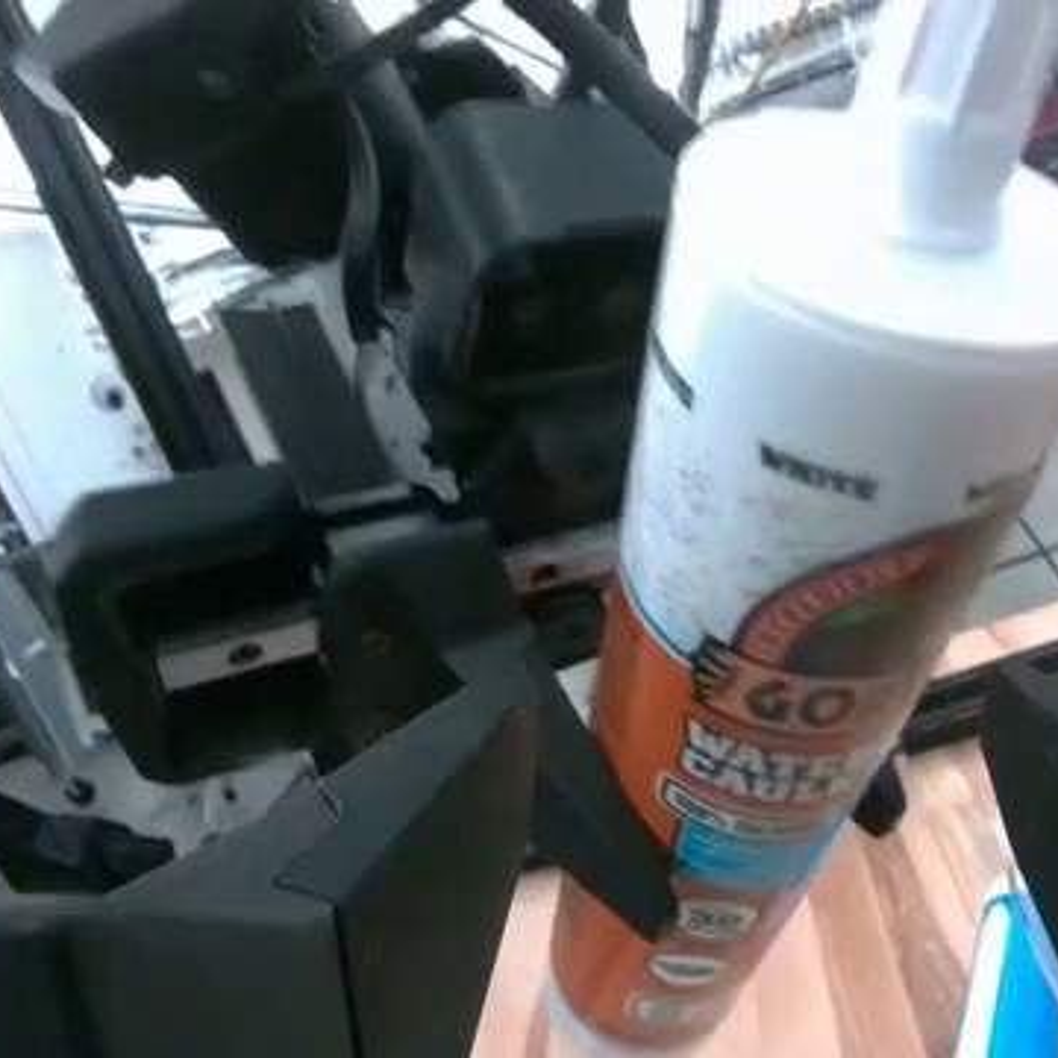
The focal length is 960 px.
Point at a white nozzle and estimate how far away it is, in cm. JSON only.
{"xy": [956, 72], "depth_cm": 8.5}
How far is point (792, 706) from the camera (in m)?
0.126
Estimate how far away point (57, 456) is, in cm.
384.7
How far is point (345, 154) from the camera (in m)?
0.214
